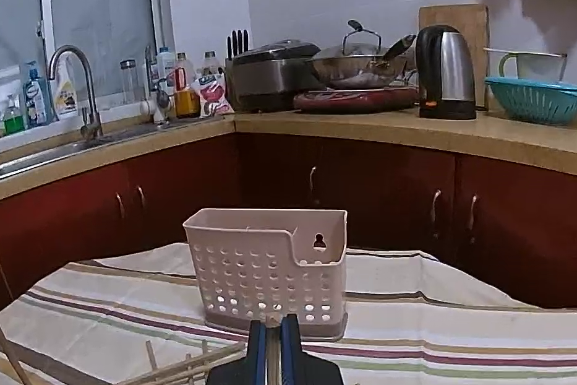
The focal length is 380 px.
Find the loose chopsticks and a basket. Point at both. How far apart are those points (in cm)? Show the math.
Loose chopsticks: at (146, 380), depth ≈ 40.5 cm
Basket: at (268, 275), depth ≈ 42.7 cm
Offset in the image plane ≈ 18.9 cm
Depth offset = 42.7 − 40.5 = 2.2 cm
Total distance = √(offset in the image plane² + depth offset²) = √(18.9² + 2.2²) = 19.0 cm
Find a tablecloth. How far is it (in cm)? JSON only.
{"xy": [456, 376], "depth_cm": 35.7}
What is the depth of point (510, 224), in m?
0.617
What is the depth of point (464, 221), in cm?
69.0
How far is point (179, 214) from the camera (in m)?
1.109
